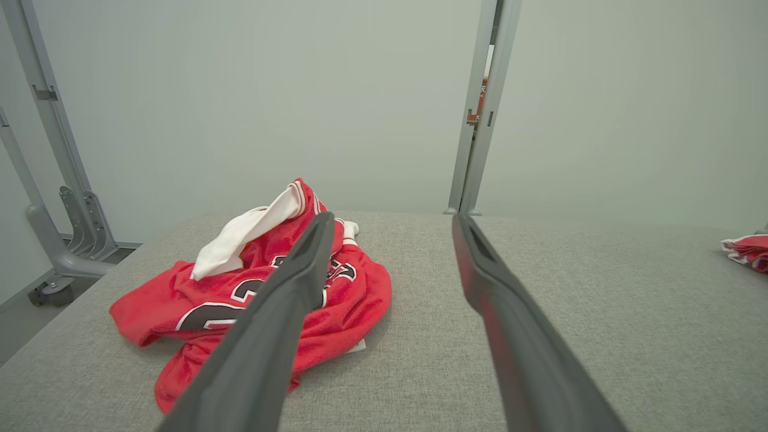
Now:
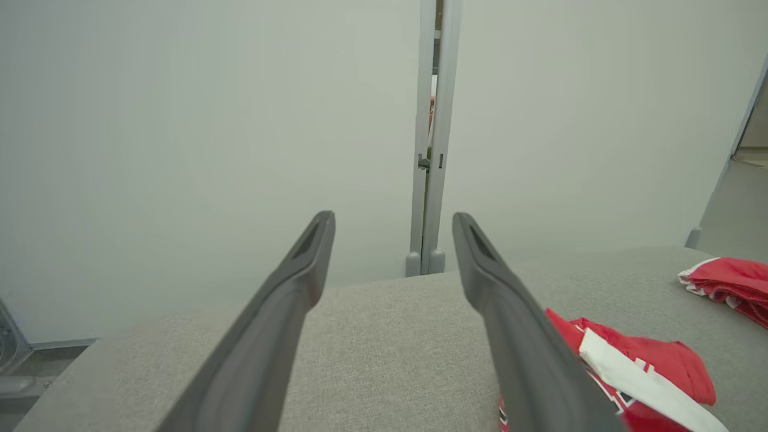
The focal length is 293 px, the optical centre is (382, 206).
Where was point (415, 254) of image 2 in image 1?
[453, 210]
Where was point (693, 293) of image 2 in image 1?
[735, 261]
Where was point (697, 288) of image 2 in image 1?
[740, 255]
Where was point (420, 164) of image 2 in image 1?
[468, 122]
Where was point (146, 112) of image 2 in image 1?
[229, 49]
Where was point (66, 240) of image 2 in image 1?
[153, 158]
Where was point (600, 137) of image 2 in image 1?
[664, 112]
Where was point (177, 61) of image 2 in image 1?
[260, 3]
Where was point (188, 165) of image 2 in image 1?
[258, 101]
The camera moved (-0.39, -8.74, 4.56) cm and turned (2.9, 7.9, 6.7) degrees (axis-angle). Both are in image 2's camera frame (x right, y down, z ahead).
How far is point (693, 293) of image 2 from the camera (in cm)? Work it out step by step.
Same point in image 1: (735, 261)
Lens distortion: too large to triangulate
Depth by eye ≈ 42.0 cm
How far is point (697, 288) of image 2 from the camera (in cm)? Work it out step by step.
Same point in image 1: (740, 255)
Lens distortion: too large to triangulate
Depth by eye ≈ 41.3 cm
